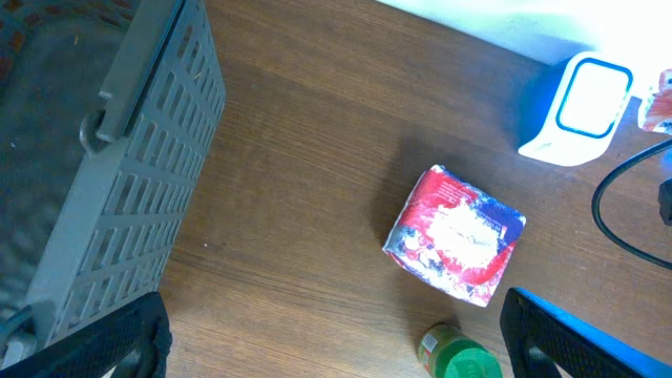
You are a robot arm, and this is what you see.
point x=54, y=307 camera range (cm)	15.0
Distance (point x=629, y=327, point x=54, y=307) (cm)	62.9
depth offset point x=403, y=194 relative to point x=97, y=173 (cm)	28.9
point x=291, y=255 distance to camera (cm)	43.4
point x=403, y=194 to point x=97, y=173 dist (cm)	35.5
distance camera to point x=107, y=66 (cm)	42.3
